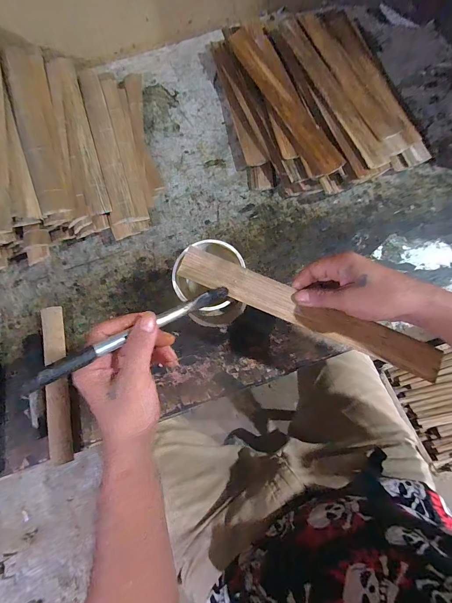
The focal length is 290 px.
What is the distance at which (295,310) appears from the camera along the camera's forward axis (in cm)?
35.2

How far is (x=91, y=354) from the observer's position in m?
0.253

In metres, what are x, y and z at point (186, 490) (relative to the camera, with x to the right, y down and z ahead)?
(-0.066, 0.313, 0.478)

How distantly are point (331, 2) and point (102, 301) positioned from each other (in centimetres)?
82.9

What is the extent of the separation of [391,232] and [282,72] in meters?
0.352

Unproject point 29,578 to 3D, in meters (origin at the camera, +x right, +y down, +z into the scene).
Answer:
(-0.541, 0.763, 0.795)

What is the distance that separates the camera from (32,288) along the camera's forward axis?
1.632ft

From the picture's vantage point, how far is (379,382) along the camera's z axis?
535mm

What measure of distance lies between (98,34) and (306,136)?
0.489 m

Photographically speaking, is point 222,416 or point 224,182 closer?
point 224,182

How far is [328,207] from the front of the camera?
0.524 m

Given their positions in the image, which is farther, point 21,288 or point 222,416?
point 222,416

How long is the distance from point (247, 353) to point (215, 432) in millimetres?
553

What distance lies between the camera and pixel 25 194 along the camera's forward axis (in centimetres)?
44.7

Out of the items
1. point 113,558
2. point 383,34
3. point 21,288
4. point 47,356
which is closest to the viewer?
point 113,558

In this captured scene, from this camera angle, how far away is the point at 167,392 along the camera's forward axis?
1.439ft

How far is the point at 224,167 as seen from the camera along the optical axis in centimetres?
55.5

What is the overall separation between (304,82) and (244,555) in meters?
0.750

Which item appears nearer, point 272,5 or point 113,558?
point 113,558

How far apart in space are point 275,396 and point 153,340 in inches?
30.16

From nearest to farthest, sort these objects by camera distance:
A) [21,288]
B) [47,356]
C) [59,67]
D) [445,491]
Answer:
[47,356], [21,288], [59,67], [445,491]

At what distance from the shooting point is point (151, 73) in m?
0.615

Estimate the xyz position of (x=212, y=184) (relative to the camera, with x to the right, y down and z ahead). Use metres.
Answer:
(-0.025, -0.220, 0.546)
